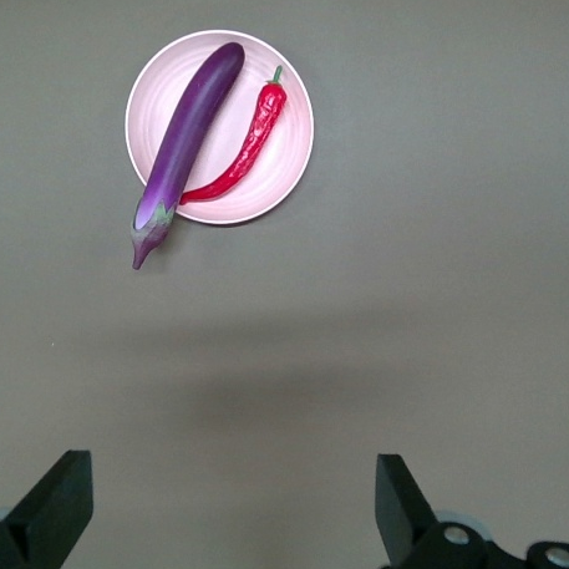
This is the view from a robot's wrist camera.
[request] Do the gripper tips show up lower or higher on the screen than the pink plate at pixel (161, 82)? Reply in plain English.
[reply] In the camera image, the gripper tips appear lower than the pink plate at pixel (161, 82).
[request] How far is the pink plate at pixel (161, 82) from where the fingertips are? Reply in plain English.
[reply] 449 mm in a straight line.
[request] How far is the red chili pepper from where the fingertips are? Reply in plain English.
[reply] 424 mm in a straight line.
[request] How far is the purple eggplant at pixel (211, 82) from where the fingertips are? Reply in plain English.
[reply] 418 mm in a straight line.
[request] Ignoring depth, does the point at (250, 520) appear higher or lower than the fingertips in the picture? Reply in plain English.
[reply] In the picture, the point at (250, 520) appears lower than the fingertips.
